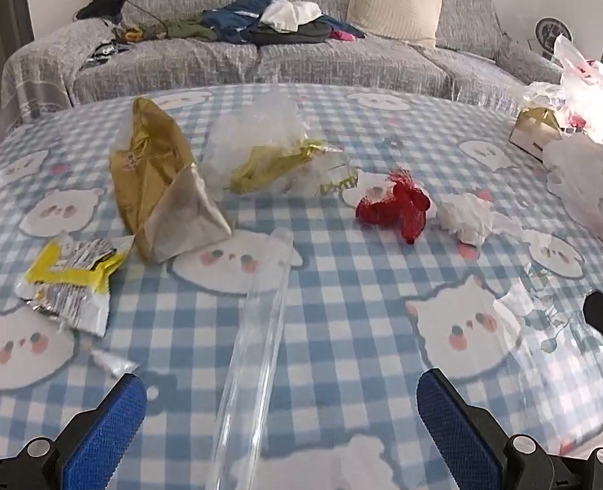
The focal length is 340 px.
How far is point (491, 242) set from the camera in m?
0.302

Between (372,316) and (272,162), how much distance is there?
0.143m

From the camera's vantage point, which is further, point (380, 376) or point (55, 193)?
point (55, 193)

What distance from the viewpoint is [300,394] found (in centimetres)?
18.6

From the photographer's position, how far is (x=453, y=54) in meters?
1.320

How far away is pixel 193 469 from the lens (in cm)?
14.7

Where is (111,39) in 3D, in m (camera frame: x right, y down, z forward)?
(-0.755, -0.880, 1.052)

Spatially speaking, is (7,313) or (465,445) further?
(7,313)

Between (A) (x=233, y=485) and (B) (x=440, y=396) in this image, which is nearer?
(B) (x=440, y=396)

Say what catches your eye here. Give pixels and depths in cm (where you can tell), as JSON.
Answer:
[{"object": "blue checked table", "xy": [338, 320], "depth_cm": 22.5}, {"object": "grey sofa", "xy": [283, 54], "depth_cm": 93.9}, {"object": "crumpled white tissue", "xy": [468, 214], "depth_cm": 27.5}, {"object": "red net", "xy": [393, 204]}, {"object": "gold bag", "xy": [156, 171], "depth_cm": 25.7}, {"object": "long clear plastic sleeve", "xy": [253, 364]}]

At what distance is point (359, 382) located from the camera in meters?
0.195

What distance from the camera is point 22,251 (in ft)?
0.807

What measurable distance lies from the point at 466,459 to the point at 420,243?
0.234m

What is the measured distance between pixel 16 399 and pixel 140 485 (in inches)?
4.47

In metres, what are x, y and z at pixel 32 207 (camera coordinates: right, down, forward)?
(-0.299, -0.053, 0.292)

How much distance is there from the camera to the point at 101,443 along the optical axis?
6.7 cm

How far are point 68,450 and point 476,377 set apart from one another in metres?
0.234

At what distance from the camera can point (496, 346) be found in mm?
219
